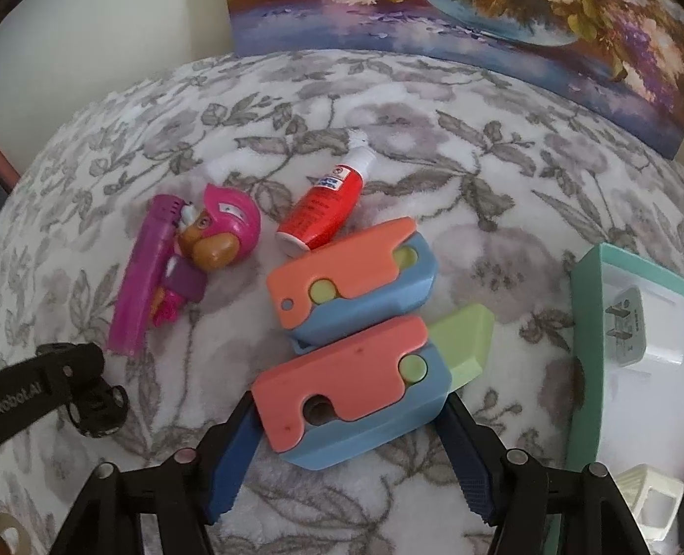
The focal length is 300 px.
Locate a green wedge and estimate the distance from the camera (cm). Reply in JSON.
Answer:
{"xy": [465, 345], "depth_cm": 10.9}

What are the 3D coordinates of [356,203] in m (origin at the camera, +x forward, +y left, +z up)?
(0.162, -0.008, 0.041)

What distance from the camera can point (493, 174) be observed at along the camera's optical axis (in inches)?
6.59

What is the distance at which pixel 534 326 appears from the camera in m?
0.124

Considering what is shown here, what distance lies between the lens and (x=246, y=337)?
0.133m

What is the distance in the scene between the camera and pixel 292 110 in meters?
0.213

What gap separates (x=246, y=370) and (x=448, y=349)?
87 mm

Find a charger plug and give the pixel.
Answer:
[630,328]

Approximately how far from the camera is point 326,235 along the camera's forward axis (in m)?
0.139

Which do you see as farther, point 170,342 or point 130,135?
point 130,135

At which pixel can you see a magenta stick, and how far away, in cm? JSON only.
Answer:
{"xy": [138, 279], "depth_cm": 11.8}

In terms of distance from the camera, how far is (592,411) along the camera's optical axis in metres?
0.083

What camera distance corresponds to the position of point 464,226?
0.494ft

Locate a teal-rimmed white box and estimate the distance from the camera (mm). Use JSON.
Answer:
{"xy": [588, 313], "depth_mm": 106}

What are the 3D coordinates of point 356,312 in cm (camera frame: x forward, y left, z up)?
(11.6, -0.5, -1.3)

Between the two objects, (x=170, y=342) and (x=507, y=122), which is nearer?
(x=170, y=342)

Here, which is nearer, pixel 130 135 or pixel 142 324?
pixel 142 324

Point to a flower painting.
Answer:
[490, 23]

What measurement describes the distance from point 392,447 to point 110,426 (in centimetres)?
13.6

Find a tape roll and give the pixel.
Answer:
[0,554]

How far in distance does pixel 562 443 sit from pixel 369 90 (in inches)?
10.83

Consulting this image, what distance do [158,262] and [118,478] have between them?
9.6 cm

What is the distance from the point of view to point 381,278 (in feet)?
0.389
